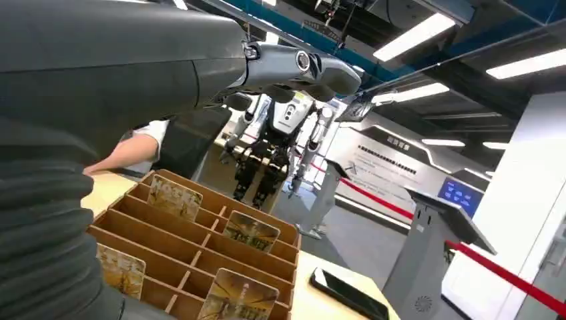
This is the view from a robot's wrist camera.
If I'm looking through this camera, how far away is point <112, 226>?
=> 24.8 centimeters
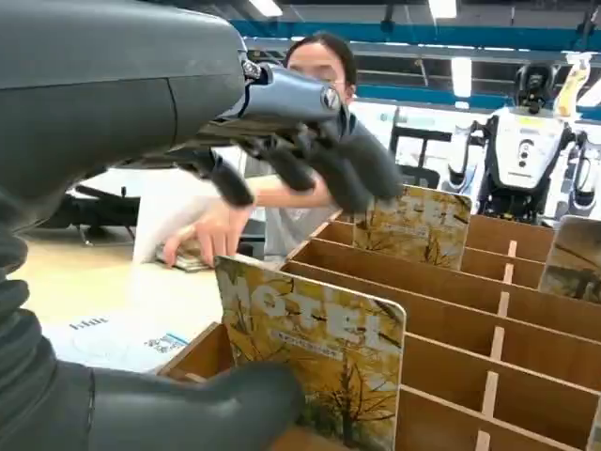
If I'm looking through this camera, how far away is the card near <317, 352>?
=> 10.0 centimeters
